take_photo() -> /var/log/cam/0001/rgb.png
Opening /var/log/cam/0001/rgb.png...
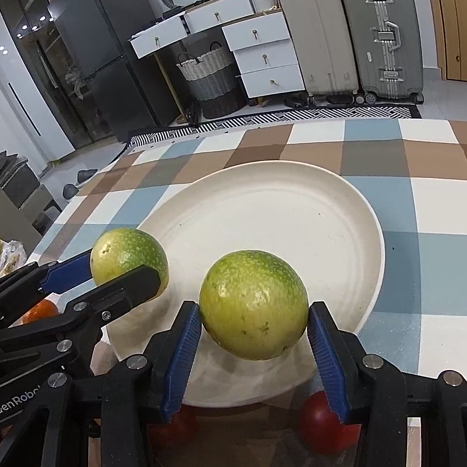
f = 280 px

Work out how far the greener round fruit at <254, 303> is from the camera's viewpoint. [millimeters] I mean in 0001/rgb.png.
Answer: Estimated at 109 mm.
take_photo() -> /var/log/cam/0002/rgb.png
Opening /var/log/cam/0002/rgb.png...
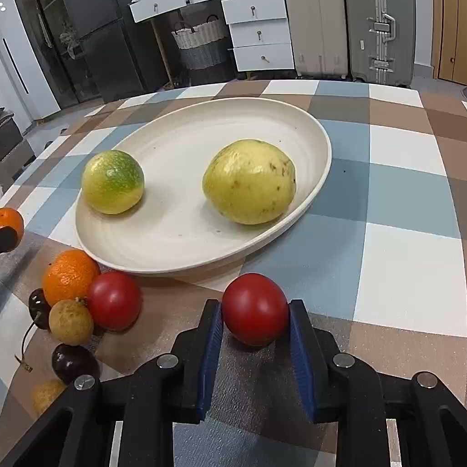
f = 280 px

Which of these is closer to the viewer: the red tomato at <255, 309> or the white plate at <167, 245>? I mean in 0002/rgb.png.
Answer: The red tomato sits closer.
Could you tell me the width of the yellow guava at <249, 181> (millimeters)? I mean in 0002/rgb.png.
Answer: That'd be about 57 mm.
